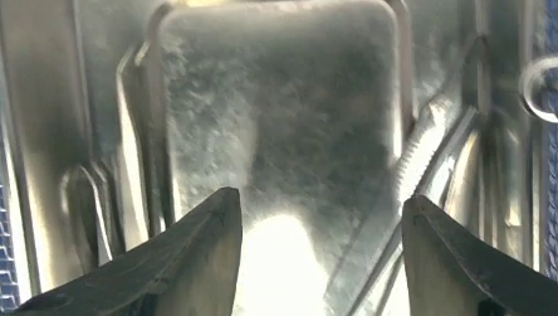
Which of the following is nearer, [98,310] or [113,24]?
[98,310]

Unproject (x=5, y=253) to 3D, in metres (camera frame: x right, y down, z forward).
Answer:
(-0.106, 0.037, 0.223)

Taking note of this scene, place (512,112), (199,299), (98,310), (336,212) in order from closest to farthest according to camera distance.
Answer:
(98,310) → (199,299) → (512,112) → (336,212)

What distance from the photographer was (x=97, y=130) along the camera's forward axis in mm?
208

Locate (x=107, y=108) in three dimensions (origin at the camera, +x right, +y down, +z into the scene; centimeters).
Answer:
(-6.2, -1.8, 20.6)

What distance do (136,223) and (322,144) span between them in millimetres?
76

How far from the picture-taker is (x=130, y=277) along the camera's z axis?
0.090 meters

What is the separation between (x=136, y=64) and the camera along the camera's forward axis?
0.664ft

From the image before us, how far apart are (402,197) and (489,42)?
0.209ft

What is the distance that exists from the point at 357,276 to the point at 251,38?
0.096m

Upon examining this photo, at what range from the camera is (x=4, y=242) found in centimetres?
22.3

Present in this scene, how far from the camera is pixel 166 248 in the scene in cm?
10.4

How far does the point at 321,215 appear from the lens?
0.204 m

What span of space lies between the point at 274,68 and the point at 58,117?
0.077 metres

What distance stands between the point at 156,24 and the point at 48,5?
1.38 inches

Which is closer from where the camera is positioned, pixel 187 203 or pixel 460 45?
pixel 460 45

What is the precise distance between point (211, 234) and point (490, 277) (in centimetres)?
5.6

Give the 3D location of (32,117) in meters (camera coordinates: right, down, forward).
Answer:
(-0.079, -0.013, 0.183)

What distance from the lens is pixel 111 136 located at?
8.17 inches

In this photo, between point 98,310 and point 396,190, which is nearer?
point 98,310

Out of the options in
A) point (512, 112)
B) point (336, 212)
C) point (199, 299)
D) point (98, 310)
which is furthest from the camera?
point (336, 212)

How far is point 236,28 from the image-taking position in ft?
0.642

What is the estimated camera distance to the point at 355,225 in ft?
0.666
